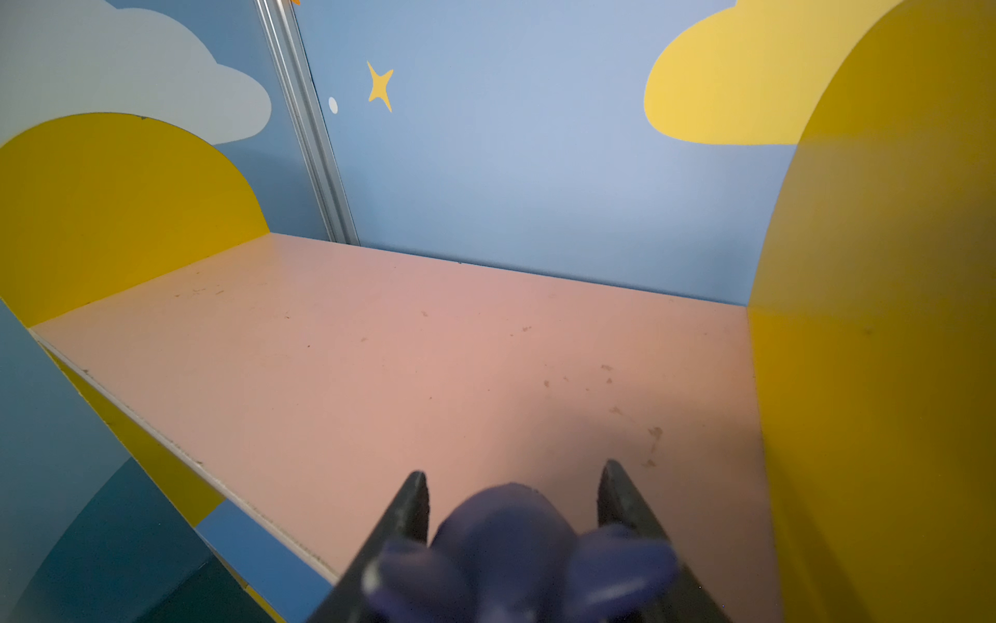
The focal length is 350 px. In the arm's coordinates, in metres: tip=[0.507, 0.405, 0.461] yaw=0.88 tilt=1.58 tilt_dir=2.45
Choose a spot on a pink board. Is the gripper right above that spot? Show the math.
Pink board: pixel (431, 351)
Where the gripper would land: (509, 563)
Error right in the image ≈ -0.042 m
Error up in the image ≈ 0.101 m
Image right, in the arm's axes = (cos(yaw), sin(yaw)) = (cos(0.88), sin(0.88)) = (0.637, 0.771)
Image up, in the arm's axes = (-sin(yaw), cos(yaw)) = (-0.771, 0.637)
Move = error right * image right + error up * image up = -0.042 * (0.637, 0.771) + 0.101 * (-0.771, 0.637) = (-0.105, 0.032) m
Target = tip + move = (0.507, 0.405) + (-0.105, 0.032) = (0.402, 0.437) m
Distance to move = sqrt((-0.105)^2 + 0.032^2) = 0.110 m
Lined up (within 0.02 m)? 0.110 >= 0.02, so no
